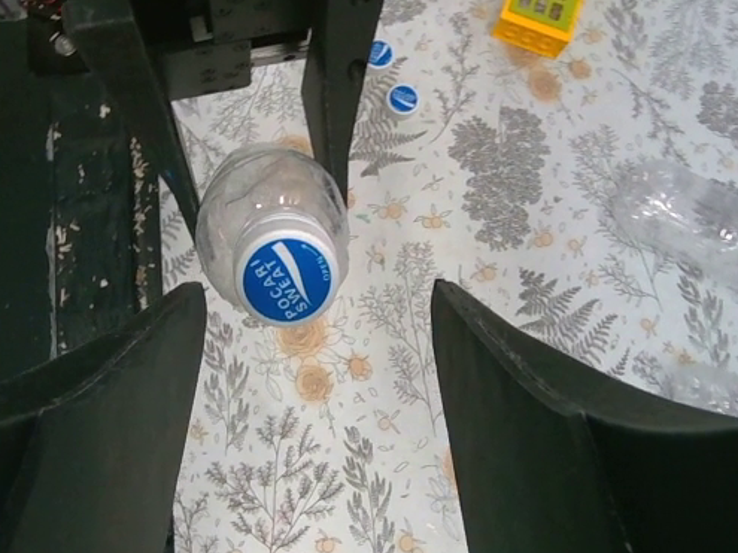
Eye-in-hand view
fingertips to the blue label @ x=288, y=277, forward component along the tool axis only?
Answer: Around 0.4 in to go.
